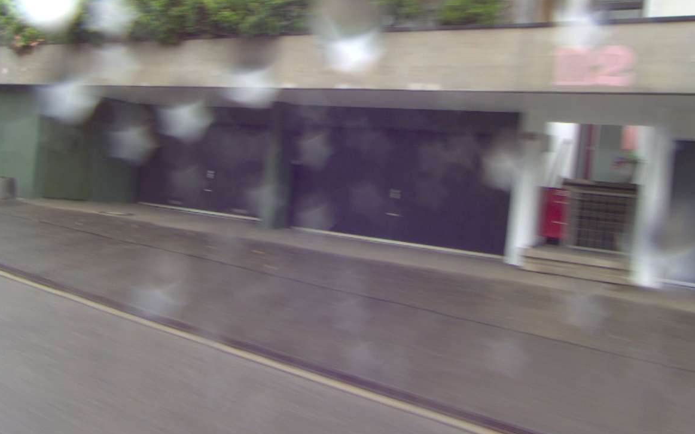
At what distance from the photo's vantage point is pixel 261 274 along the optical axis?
7538 millimetres

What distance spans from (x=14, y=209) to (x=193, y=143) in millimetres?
4181

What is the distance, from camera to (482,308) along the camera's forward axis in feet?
21.9

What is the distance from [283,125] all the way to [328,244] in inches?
112

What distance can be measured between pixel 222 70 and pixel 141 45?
6.87ft

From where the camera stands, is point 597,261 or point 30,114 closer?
point 597,261

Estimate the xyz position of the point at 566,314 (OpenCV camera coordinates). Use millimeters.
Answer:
(2475, 1054, 6773)

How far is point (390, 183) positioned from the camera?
1154 cm

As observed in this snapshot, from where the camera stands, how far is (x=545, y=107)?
9.34 m

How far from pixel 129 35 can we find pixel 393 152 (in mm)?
5525

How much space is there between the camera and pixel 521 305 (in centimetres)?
693

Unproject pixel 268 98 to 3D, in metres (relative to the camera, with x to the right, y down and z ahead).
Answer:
(-1.56, -2.22, 11.44)

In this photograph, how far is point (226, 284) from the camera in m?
6.87

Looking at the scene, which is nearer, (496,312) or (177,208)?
(496,312)

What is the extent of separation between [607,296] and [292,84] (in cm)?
560

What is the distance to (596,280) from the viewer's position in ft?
28.8

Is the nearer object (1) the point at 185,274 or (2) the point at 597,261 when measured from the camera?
(1) the point at 185,274

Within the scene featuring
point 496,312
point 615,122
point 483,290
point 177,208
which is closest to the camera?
point 496,312

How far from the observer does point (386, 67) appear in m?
8.87

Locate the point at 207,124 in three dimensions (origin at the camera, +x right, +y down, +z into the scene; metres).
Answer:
(-3.34, -2.14, 13.93)

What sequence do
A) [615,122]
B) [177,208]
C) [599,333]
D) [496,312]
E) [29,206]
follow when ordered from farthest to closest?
1. [177,208]
2. [29,206]
3. [615,122]
4. [496,312]
5. [599,333]

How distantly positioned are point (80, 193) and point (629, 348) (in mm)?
12522

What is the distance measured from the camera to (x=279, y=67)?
9756mm
